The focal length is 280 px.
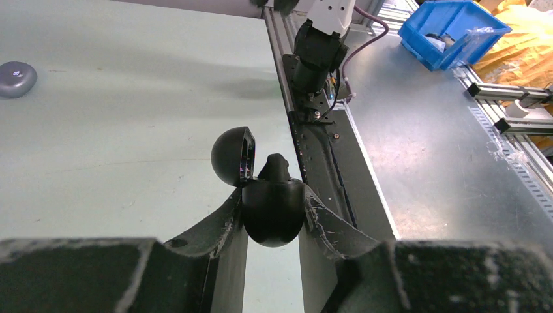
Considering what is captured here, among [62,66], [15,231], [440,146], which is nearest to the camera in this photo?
[15,231]

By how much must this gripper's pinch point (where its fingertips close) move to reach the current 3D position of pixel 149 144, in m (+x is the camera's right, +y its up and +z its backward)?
(-0.194, 0.038, -0.275)

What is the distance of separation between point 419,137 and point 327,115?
201 millimetres

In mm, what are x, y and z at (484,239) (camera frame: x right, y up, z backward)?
(337, -136, -455)

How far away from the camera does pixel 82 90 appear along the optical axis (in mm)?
455

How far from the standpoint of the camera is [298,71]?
0.533 metres

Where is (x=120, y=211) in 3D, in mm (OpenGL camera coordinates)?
(-202, -70, -358)

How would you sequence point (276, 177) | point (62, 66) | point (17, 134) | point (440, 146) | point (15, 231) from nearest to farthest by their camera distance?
point (276, 177)
point (15, 231)
point (17, 134)
point (62, 66)
point (440, 146)

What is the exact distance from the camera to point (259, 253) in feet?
0.205

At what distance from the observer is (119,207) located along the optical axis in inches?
14.19

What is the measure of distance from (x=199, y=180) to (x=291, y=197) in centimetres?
32.8

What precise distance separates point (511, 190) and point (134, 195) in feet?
2.188

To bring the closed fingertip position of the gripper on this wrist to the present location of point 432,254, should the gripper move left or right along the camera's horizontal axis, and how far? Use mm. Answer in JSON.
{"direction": "right", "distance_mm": 20}

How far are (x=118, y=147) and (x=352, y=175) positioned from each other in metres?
0.368

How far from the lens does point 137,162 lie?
403mm

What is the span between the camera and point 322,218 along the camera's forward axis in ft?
0.308

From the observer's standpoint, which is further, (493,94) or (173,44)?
(493,94)

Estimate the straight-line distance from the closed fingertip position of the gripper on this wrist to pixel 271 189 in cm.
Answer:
4.6

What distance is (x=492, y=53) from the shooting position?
1.065 m

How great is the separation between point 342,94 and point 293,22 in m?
0.272

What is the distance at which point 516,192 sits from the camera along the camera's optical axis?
1.765ft

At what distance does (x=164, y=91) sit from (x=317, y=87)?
0.280 m

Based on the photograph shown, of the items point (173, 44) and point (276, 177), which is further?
point (173, 44)

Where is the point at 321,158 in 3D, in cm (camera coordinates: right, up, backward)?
(7.4, -0.2, -48.0)

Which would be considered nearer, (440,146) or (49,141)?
(49,141)

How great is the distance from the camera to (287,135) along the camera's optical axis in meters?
0.498

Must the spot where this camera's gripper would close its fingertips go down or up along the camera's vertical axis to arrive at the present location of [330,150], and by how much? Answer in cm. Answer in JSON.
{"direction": "up", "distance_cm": 3.0}
